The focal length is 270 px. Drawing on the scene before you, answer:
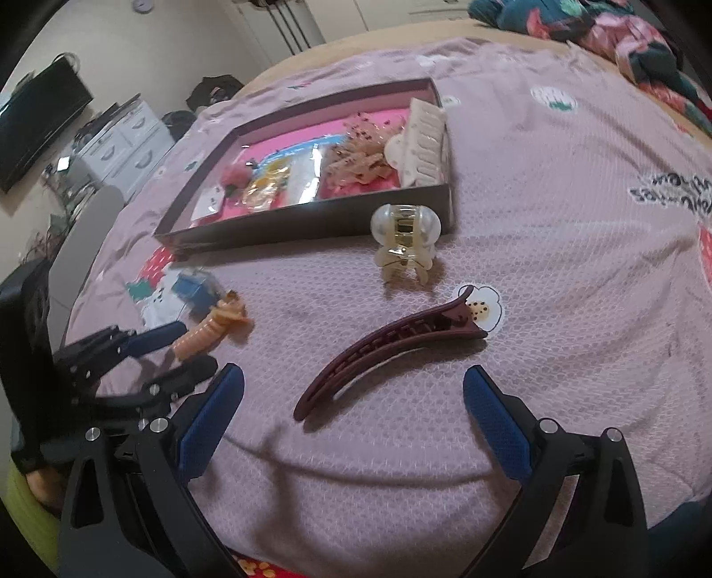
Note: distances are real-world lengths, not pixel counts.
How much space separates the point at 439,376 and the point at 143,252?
16.56 inches

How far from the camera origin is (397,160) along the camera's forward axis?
18.9 centimetres

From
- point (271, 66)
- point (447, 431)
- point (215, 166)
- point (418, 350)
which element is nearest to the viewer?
point (447, 431)

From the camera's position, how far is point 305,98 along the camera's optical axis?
1.179 feet

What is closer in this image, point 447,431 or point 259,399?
point 447,431

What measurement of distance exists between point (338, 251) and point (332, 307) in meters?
0.043

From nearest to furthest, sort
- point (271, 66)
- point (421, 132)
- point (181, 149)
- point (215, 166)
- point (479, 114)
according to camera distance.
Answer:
point (421, 132)
point (479, 114)
point (215, 166)
point (181, 149)
point (271, 66)

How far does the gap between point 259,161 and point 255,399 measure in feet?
0.973

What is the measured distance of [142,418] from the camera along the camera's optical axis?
10.1 centimetres

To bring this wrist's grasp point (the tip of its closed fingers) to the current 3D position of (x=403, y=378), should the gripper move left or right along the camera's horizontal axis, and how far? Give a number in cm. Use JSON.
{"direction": "right", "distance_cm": 2.4}

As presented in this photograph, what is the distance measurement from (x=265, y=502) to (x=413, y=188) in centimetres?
20.1

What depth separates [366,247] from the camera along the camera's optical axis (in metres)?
0.181

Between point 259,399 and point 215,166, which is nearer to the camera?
point 259,399

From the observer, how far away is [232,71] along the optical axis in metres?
1.906

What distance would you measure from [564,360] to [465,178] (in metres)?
0.148

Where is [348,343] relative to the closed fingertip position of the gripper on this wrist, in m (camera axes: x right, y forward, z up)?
(-0.004, 0.021, 0.008)

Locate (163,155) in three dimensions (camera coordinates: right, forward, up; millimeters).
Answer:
(-1082, 1129, 780)

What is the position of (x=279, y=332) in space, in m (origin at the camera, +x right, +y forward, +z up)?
(-0.047, 0.169, -0.026)

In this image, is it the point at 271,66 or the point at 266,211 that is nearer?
the point at 266,211

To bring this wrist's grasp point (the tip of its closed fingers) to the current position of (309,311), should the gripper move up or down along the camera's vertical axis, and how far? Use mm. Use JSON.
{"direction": "up", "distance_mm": 25}

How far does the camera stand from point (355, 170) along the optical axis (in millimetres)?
195

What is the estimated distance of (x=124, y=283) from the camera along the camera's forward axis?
0.289 m

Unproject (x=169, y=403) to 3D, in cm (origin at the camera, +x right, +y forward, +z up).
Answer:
(-10.6, 12.2, -6.4)

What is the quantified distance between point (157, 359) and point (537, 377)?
279mm

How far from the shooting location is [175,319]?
21.0 centimetres

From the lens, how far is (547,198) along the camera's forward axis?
15.0cm

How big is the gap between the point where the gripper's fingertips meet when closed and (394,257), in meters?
0.062
